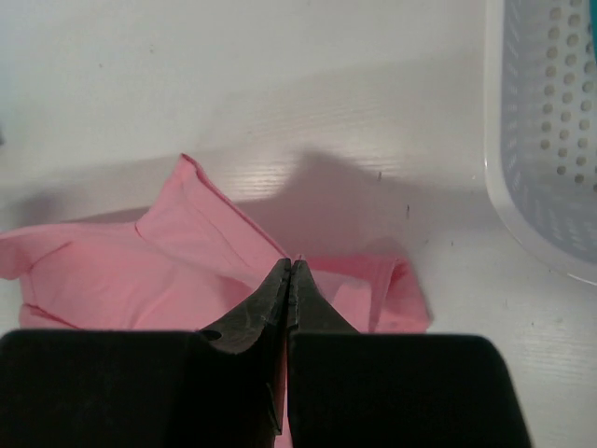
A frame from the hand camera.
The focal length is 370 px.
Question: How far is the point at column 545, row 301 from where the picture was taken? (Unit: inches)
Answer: The camera is 10.7 in from the point at column 545, row 301.

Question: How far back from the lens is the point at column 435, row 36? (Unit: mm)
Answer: It's 274 mm away.

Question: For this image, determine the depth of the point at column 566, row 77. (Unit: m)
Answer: Depth: 0.242 m.

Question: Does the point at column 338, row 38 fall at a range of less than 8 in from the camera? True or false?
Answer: False

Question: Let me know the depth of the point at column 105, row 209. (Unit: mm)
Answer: 456 mm.

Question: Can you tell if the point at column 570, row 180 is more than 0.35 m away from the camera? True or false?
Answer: False

